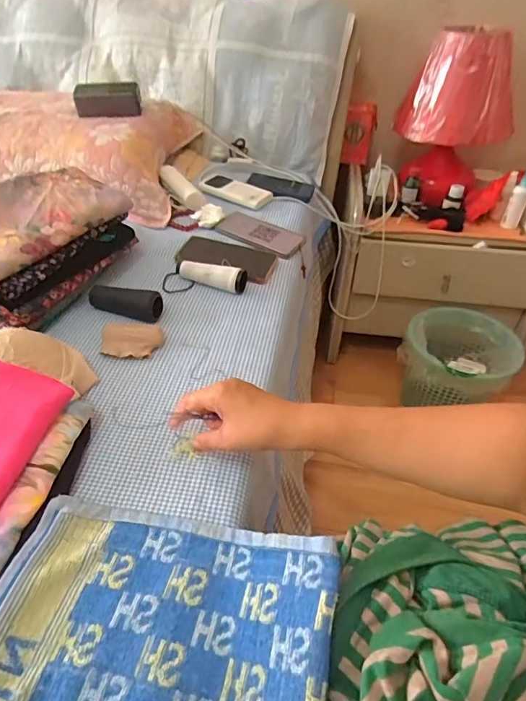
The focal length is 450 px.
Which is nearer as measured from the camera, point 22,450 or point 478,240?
point 22,450

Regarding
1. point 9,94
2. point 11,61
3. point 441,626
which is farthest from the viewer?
point 11,61

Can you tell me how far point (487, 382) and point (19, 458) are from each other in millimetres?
923

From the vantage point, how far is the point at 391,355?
1.373 m

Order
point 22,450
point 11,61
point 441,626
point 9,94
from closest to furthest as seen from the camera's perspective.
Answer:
point 441,626
point 22,450
point 9,94
point 11,61

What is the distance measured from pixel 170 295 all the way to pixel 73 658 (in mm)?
487

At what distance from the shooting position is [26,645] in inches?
12.82

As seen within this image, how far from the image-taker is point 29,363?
0.478 m

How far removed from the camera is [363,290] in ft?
3.788

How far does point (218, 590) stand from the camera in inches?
14.70

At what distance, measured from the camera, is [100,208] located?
26.10 inches

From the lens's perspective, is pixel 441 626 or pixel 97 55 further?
pixel 97 55

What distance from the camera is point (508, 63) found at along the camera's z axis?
0.993 m

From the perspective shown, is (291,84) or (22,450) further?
(291,84)

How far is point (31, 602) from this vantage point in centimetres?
34.5

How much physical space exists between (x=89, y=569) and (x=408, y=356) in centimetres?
87.5

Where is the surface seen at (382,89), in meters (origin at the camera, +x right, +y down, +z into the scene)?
(0.351, -0.766, 1.354)

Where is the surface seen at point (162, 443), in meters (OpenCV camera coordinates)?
(-0.111, 0.103, 0.485)

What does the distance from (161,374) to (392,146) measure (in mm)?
1126

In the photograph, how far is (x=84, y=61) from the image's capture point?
1070mm

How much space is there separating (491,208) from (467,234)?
0.477 ft

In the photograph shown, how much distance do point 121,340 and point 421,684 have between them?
1.549 ft

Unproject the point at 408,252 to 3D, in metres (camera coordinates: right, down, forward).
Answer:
(0.344, -0.231, 1.080)
